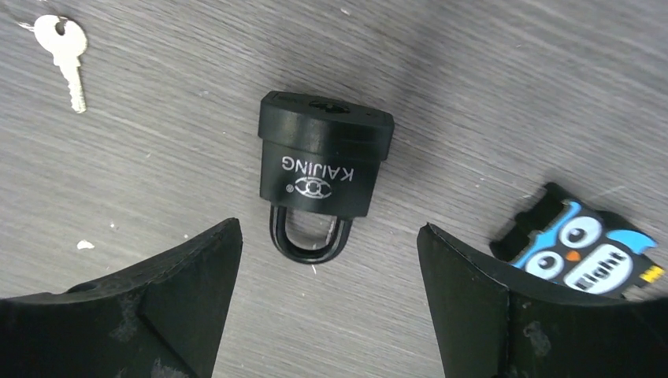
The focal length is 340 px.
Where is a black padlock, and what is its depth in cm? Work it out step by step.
Position in the image: (323, 170)
Endpoints: (261, 169), (373, 192)
Size in the image = sqrt((373 - 261)**2 + (192 - 169)**2) = 114 px
Physical size ~ 5.2 cm
Depth = focal length * physical size / size in the image = 340 * 5.2 / 114 = 15.5 cm
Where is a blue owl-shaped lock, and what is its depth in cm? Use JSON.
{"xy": [587, 247], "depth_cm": 16.3}
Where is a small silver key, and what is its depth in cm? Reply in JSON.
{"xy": [64, 43], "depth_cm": 15.8}
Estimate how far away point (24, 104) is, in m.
0.17
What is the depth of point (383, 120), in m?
0.14
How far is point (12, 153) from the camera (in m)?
0.19
